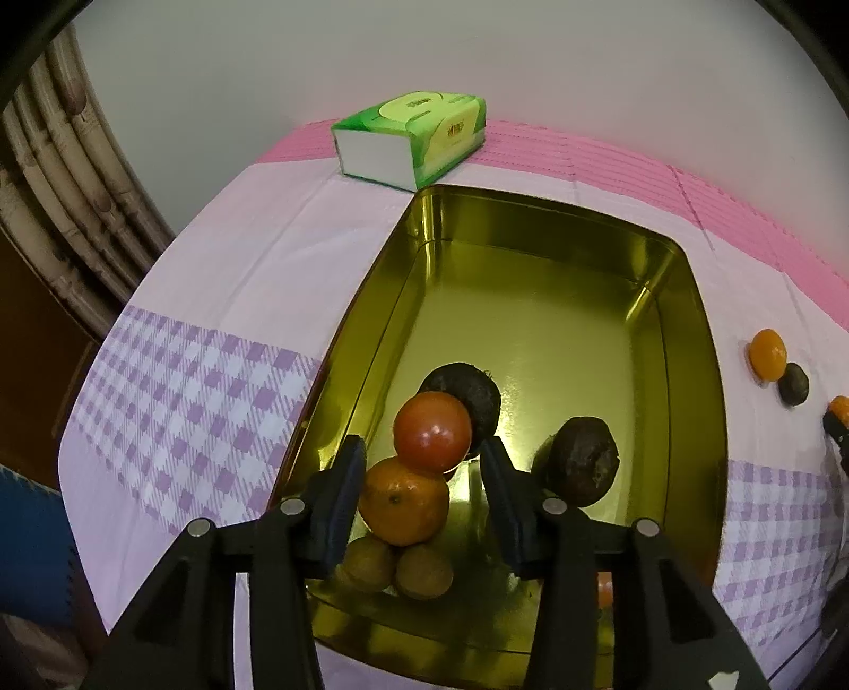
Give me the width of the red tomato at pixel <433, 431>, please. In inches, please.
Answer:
Approximately 1.1 in.
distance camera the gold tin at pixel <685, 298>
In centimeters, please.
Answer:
Around 14.4 cm.
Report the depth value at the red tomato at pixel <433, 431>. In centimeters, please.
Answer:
Around 11.1 cm.
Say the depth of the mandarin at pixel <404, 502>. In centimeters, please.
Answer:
Maybe 11.7 cm.
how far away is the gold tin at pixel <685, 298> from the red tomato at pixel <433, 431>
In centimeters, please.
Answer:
approx 16.7 cm
